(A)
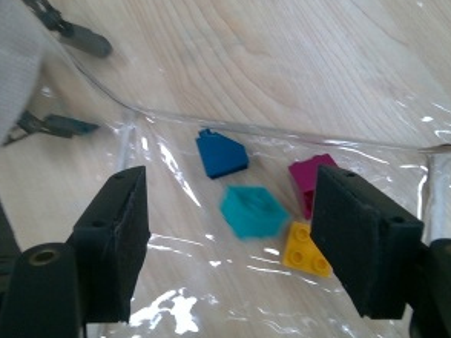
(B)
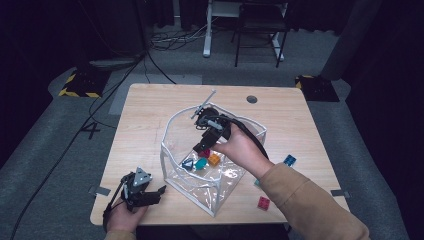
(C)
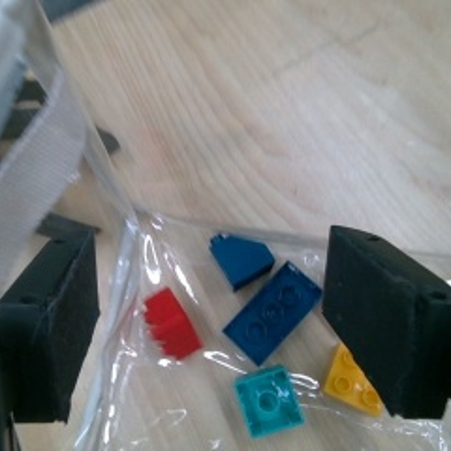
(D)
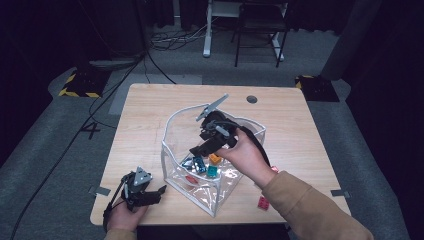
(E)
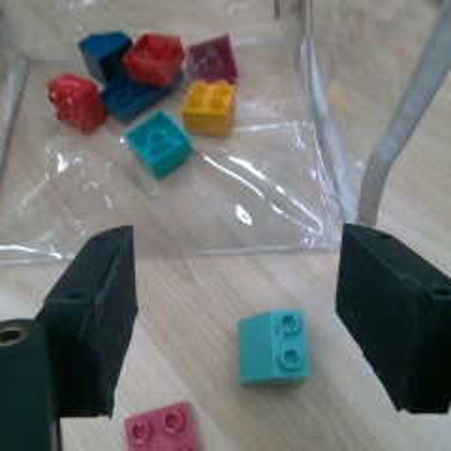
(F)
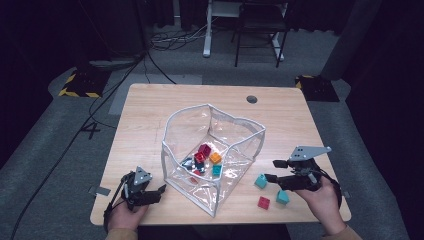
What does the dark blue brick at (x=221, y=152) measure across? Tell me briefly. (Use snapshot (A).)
Somewhere near 0.028 m.
